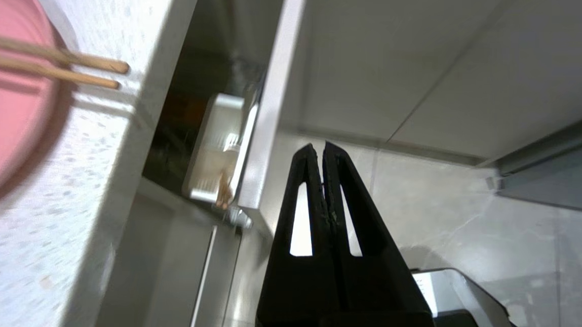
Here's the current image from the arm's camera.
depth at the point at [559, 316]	97.0 cm
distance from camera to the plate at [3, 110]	23.0 cm
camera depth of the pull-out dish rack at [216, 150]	53.2 cm
